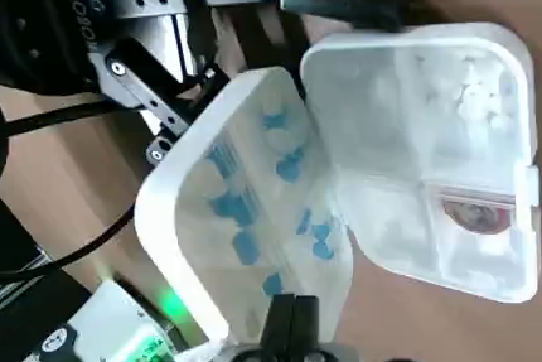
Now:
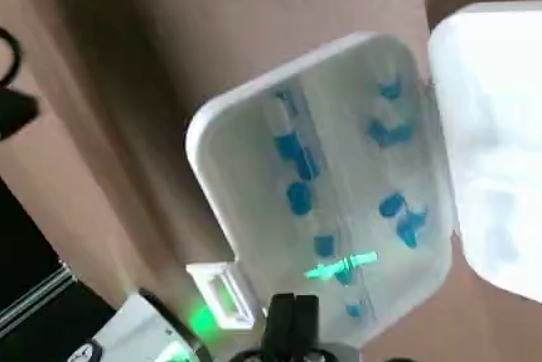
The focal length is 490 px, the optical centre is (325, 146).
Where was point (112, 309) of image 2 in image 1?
[87, 291]
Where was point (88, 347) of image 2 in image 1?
[63, 331]
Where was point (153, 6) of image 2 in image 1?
hidden
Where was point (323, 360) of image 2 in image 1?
on the gripper
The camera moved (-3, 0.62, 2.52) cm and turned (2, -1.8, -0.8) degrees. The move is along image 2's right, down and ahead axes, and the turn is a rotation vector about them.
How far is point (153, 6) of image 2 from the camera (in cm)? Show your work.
In image 1: hidden, so can't triangulate
Depth ≈ 27.7 cm
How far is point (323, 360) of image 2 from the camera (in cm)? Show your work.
In image 1: it moves with the camera, so can't triangulate
Depth ≈ 10.7 cm
